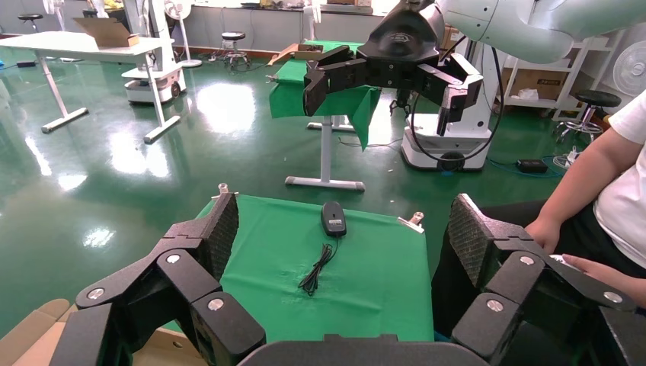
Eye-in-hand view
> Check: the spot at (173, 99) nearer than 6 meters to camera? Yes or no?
Yes.
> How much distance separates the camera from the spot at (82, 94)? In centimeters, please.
Its depth is about 379.4 centimeters.
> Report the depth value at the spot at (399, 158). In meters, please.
The spot at (399, 158) sits about 2.824 meters away.
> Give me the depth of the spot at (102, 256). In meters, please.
About 1.806 meters.
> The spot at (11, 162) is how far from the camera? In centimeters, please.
It's roughly 253.8 centimeters from the lens.
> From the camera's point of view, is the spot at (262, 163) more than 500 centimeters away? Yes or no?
No.
